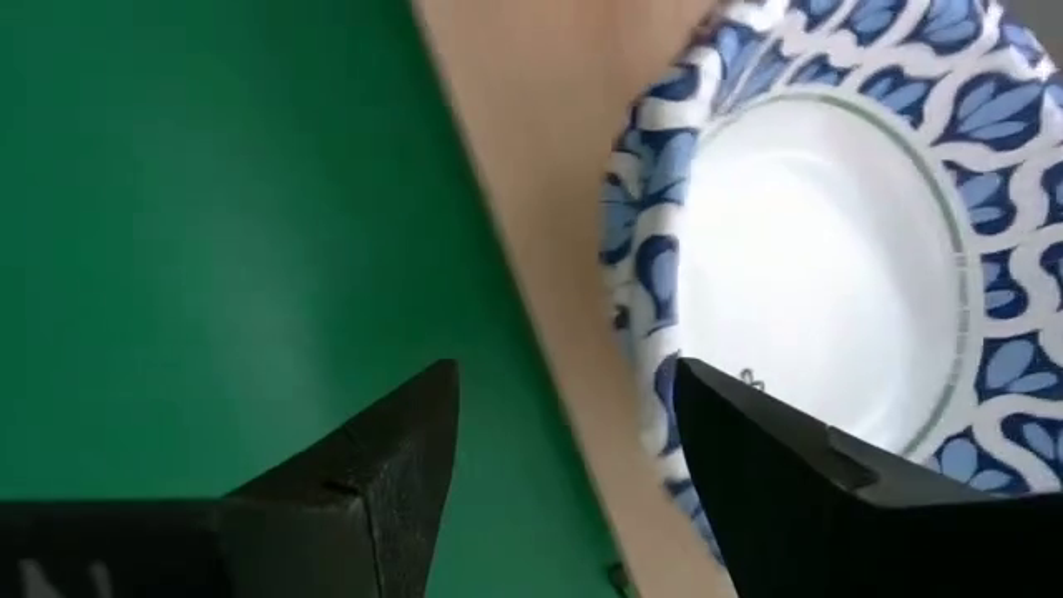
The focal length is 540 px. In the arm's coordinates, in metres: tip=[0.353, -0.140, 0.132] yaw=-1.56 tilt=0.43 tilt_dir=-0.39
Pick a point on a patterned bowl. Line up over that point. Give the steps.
Patterned bowl: at (872, 105)
Going straight down, the gripper lands at: (498, 351)
Error right in the image ≈ 0.122 m
Error up in the image ≈ 0.090 m
Image right, in the arm's axes = (cos(yaw), sin(yaw)) = (cos(-1.56), sin(-1.56)) = (0.011, -1.000)
Image up, in the arm's axes = (-sin(yaw), cos(yaw)) = (1.000, 0.011)
Move = error right · image right + error up · image up = 0.122 · (0.011, -1.000) + 0.090 · (1.000, 0.011) = (0.091, -0.121) m
Goal = tip + move = (0.353, -0.140) + (0.091, -0.121) = (0.444, -0.261) m
Distance to move = √(0.091² + (-0.121)²) = 0.151 m
Already lined up (within 0.02 m)? 0.151 ≥ 0.02, so no
